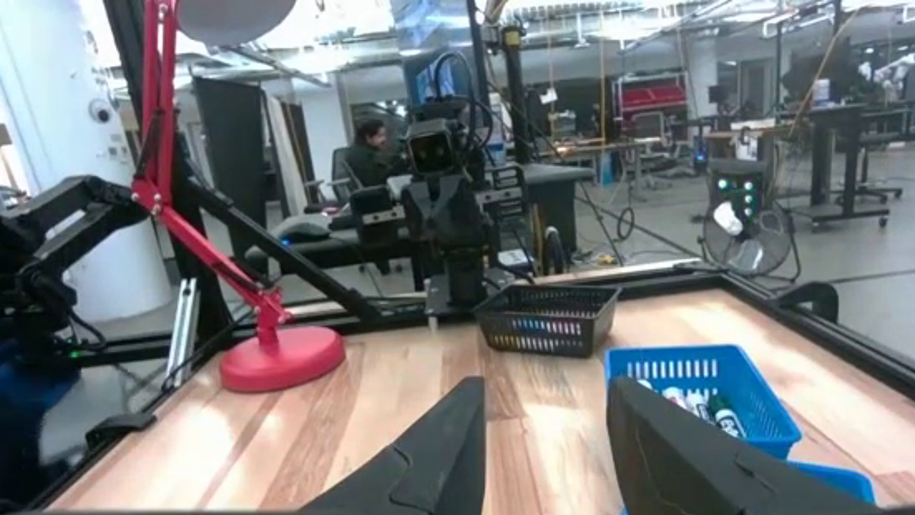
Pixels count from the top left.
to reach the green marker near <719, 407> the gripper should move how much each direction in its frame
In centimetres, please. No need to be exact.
17 to the right, then 18 down, then 28 forward
